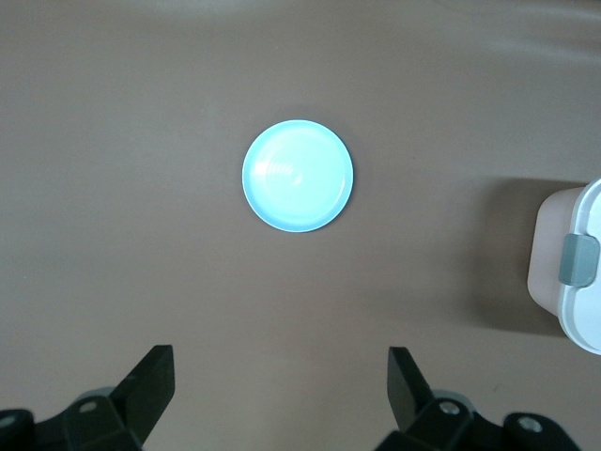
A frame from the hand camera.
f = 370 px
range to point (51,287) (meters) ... 0.679
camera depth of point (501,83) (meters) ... 0.582
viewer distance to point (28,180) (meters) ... 0.665
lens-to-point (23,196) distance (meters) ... 0.668
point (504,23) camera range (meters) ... 0.574
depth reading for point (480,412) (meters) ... 0.630
